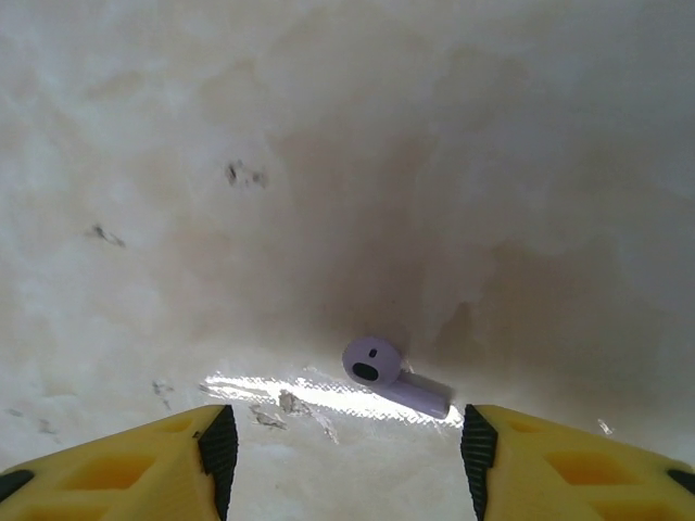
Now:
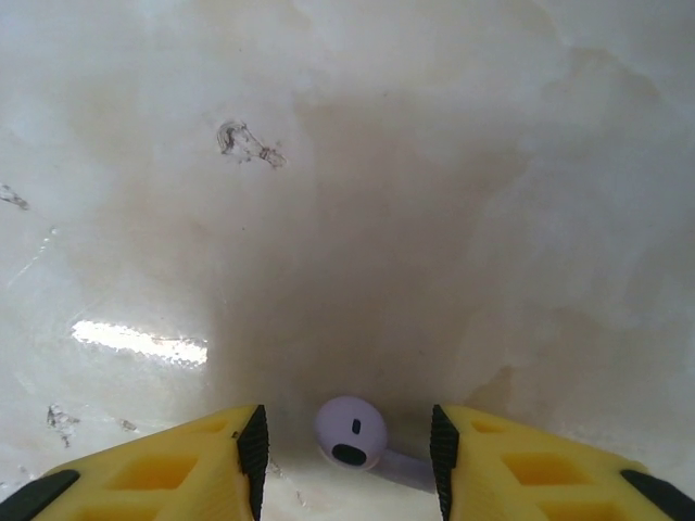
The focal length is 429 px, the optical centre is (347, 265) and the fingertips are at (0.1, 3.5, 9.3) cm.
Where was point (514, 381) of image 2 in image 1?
[472, 314]
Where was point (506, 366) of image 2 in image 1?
[463, 302]
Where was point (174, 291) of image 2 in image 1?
[215, 285]
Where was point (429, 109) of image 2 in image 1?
[357, 120]
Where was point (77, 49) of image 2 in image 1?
[138, 138]
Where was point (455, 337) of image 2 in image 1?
[416, 285]
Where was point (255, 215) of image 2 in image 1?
[257, 221]
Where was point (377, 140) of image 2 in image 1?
[326, 150]
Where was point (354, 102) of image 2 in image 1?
[306, 129]
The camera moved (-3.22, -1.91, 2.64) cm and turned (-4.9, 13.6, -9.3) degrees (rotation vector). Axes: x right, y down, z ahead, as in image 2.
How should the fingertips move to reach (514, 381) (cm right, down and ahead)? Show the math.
Same point in image 1: (472, 314)
Lens distortion: small
With the camera's turn undone = (472, 314) rotated by (4.9, -13.6, 9.3) degrees = (361, 287)
Parallax in x = 361 - 514 = -153 px
Pixels from centre = 361 - 347 = 14 px
Depth = (focal length · move right - pixels from centre · move ahead) / parallax = (429 · (-3.22) - 14 · 2.64) / (-153) = (-1381.38 - 36.96) / (-153) = -1418.34 / (-153) = 9.3 cm
Right of the camera = (x - centre x) · depth / focal length = (514 - 347) · 9.3 / 429 = 3.6 cm
Down from the camera = (y - centre y) · depth / focal length = (381 - 265) · 9.3 / 429 = 2.5 cm
Offset = (right, down, depth) - fingertips = (3.6, 2.5, 9.3) - (0.1, 3.5, 9.3) = (3.5, -1.0, 0.0) cm
Is that point where the fingertips would close? maybe
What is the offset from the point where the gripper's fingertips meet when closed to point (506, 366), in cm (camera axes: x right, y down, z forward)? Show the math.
Same point in image 1: (463, 302)
Lens distortion: small
With the camera's turn undone = (463, 302) rotated by (4.9, -13.6, 9.3) degrees = (354, 274)
Parallax in x = 354 - 506 = -152 px
Pixels from centre = 354 - 347 = 7 px
Depth = (focal length · move right - pixels from centre · move ahead) / parallax = (429 · (-3.22) - 7 · 2.64) / (-152) = (-1381.38 - 18.48) / (-152) = -1399.86 / (-152) = 9.2 cm
Right of the camera = (x - centre x) · depth / focal length = (506 - 347) · 9.2 / 429 = 3.4 cm
Down from the camera = (y - centre y) · depth / focal length = (366 - 265) · 9.2 / 429 = 2.2 cm
Offset = (right, down, depth) - fingertips = (3.4, 2.2, 9.2) - (0.1, 3.5, 9.3) = (3.3, -1.3, -0.1) cm
Is that point where the fingertips would close? maybe
